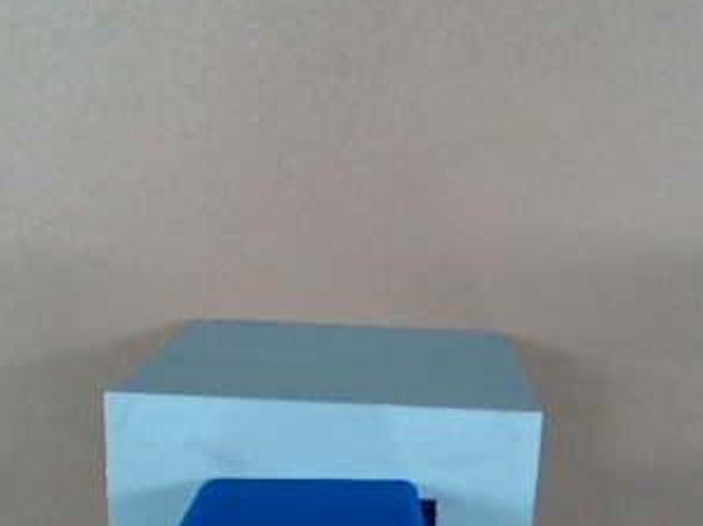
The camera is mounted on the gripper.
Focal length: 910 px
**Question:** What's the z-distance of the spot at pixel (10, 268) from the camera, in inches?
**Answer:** I'd estimate 10.3 in.

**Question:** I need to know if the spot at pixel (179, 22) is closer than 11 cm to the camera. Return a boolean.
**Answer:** False

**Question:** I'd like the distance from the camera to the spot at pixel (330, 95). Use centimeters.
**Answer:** Depth: 25.2 cm.

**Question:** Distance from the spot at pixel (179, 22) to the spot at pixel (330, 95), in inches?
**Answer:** My estimate is 1.8 in.

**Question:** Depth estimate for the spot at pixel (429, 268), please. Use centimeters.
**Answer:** Maybe 25.8 cm.

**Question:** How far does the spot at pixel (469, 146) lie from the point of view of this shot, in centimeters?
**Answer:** 25.3 cm.

